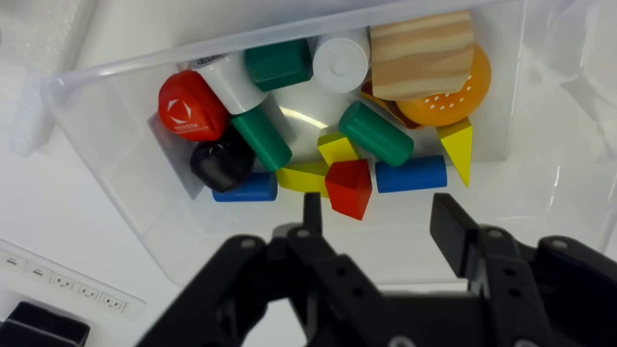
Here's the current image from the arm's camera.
In this image, is the red block at <349, 188> over 20 centimeters away from the camera? Yes or no? yes
Which is at less depth: the surface at <516, 164> or the surface at <295, 55>? Of the surface at <516, 164> and the surface at <295, 55>, the camera is closer to the surface at <295, 55>.
Determine the additional camera distance of the surface at <388, 117> over the surface at <443, 210>. (in cm) From the camera, the surface at <388, 117> is more distant than the surface at <443, 210> by 14.4 centimeters.
what depth is the surface at <561, 14> at
(in cm) From the lens, the surface at <561, 14> is about 24.1 centimeters away.
